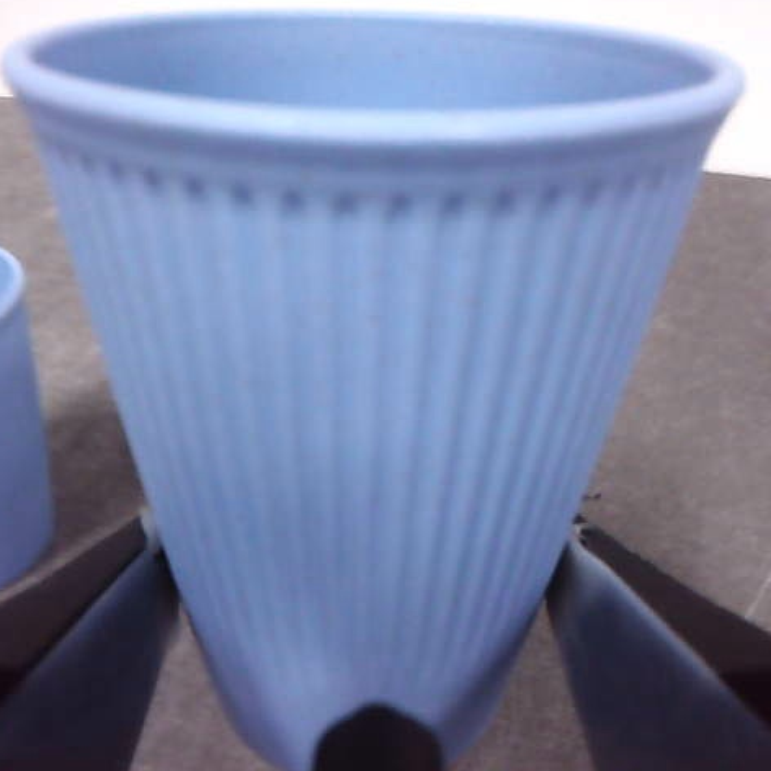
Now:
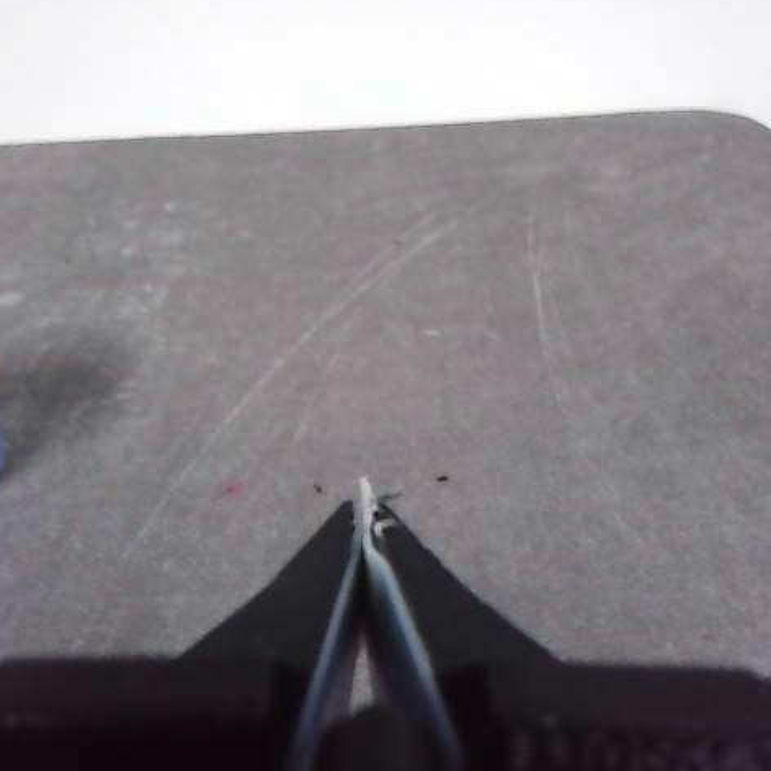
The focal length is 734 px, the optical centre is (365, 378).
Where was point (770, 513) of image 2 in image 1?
out of view
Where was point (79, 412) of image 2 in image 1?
hidden
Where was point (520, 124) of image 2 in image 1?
out of view
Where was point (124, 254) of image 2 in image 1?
hidden
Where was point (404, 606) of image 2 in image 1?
on the gripper
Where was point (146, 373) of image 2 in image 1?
hidden
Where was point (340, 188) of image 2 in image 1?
out of view
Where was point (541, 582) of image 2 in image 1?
out of view
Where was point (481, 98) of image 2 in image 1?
out of view
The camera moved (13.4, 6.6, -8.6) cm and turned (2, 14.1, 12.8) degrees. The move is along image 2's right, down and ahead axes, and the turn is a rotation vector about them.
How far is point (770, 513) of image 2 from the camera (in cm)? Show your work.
Match in image 1: out of view, so can't triangulate
Estimated depth ≈ 28.6 cm
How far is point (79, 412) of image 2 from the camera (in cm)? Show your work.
Match in image 1: hidden, so can't triangulate
Estimated depth ≈ 35.3 cm
